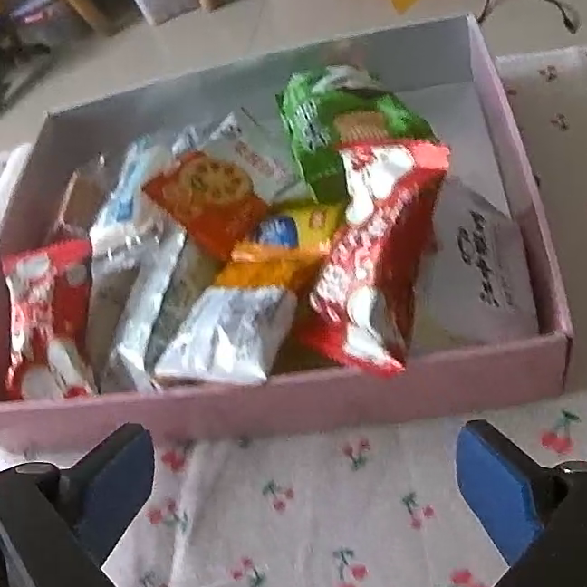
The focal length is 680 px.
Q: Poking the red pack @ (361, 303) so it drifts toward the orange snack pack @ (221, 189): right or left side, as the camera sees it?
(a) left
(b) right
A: (b)
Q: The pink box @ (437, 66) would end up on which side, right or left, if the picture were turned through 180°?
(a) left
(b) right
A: (a)
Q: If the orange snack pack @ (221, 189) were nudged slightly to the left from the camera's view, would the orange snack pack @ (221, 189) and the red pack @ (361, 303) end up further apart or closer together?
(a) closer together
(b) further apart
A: (b)
